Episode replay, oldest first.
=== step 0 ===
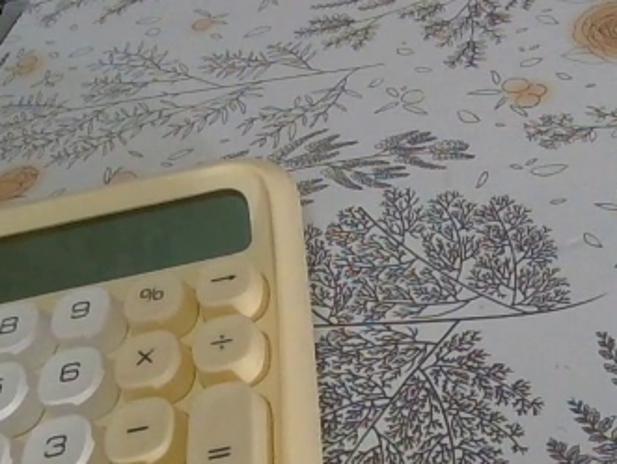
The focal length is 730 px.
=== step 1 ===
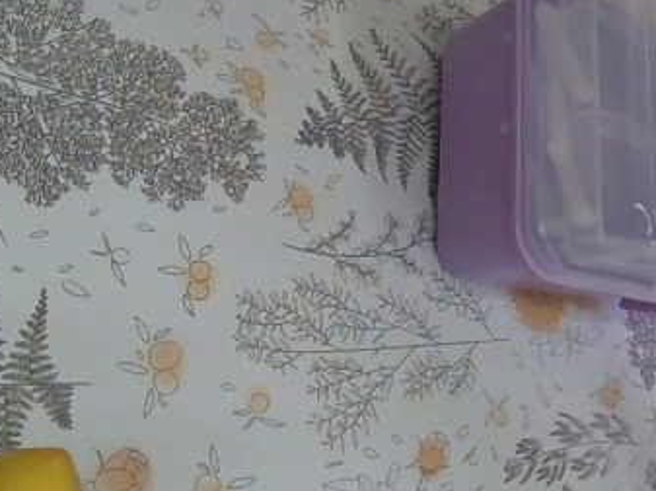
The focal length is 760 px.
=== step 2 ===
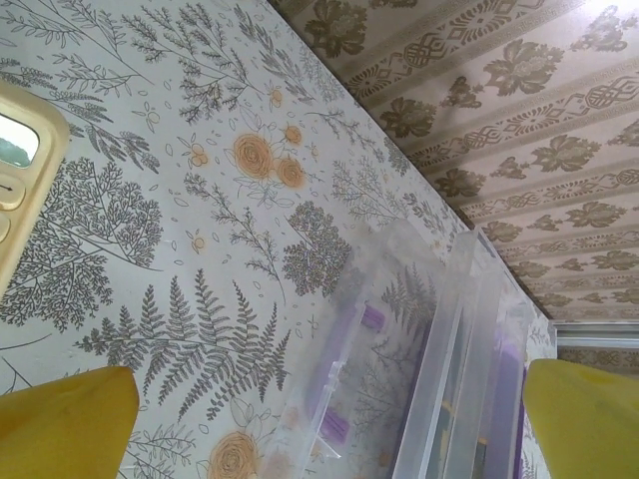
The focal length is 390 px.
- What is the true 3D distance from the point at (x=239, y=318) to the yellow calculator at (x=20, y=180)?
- It comes to 16.4 cm.
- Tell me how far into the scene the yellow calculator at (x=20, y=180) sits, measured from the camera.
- Its depth is about 19.7 cm.
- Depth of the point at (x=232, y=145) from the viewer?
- About 31.8 cm.
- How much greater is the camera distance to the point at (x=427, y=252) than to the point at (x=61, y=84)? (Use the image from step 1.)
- by 7.4 cm
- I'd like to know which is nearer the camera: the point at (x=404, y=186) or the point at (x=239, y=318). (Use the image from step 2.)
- The point at (x=239, y=318) is closer to the camera.
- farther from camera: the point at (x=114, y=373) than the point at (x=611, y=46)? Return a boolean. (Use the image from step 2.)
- false
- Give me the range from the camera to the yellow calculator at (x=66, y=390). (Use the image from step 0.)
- It's about 17.8 cm away.
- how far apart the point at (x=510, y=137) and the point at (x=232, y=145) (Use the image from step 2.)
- 34.4 cm or so.
